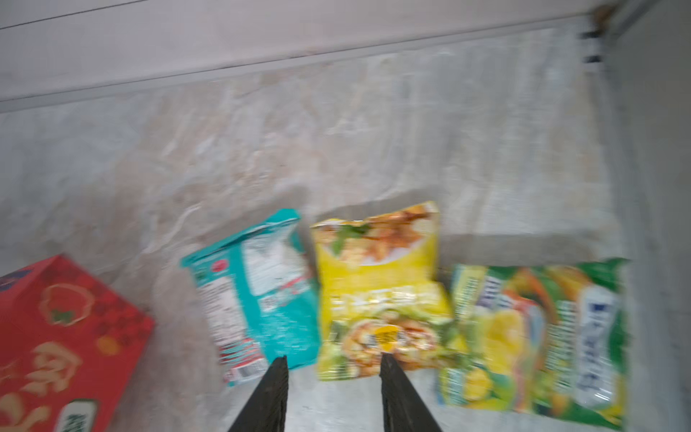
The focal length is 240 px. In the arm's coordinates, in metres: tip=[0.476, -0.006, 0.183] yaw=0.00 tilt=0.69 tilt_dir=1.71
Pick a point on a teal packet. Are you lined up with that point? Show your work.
Teal packet: at (261, 288)
Going straight down, the gripper lands at: (352, 320)
Gap right in the picture ≈ -0.089 m
Gap up in the picture ≈ 0.026 m
Picture right, in the arm's axes = (cos(yaw), sin(yaw)) = (cos(0.00), sin(0.00)) = (1.000, 0.000)
Picture up, in the arm's axes = (-sin(yaw), cos(yaw)) = (0.000, 1.000)
Move = gap right × picture right + gap up × picture up = -0.089 × (1.000, 0.000) + 0.026 × (0.000, 1.000) = (-0.089, 0.026) m
New position = tip + move = (0.476, -0.006) + (-0.089, 0.026) = (0.387, 0.020) m
Distance to move = √((-0.089)² + 0.026²) = 0.093 m
Lined up (within 0.02 m)? 0.093 ≥ 0.02, so no
